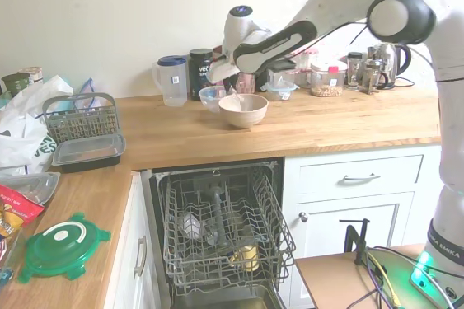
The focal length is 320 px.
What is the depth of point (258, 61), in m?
0.879
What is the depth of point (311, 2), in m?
0.789
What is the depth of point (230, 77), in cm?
113.5
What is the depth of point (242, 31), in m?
0.944
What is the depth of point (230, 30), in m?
0.955
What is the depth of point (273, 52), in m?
0.849
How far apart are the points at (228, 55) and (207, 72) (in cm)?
9.5
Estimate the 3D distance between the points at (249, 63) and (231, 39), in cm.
12.6
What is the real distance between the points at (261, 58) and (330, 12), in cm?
20.0
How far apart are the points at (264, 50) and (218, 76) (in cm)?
24.9
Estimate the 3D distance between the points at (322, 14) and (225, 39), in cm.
32.0
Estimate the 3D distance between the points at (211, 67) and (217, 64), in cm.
2.0
